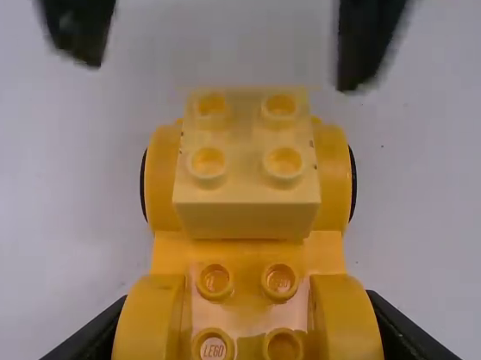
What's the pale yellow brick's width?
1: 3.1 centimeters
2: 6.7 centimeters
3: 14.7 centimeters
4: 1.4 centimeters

1: 3.1 centimeters

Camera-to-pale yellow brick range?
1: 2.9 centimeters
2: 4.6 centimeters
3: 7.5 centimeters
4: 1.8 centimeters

3: 7.5 centimeters

